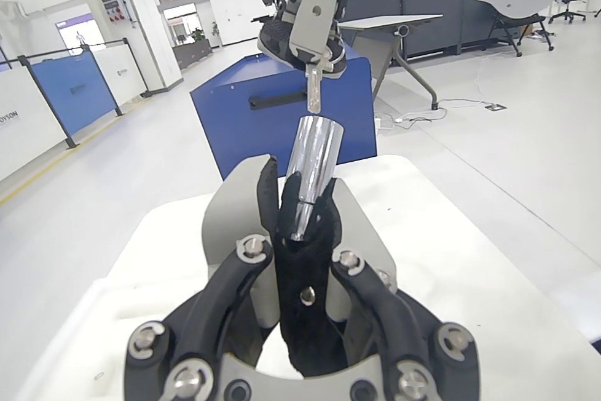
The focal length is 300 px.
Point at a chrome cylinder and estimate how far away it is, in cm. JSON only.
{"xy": [318, 140], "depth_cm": 12.0}
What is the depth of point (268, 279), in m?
0.088
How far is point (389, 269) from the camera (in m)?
0.090
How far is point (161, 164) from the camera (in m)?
2.634
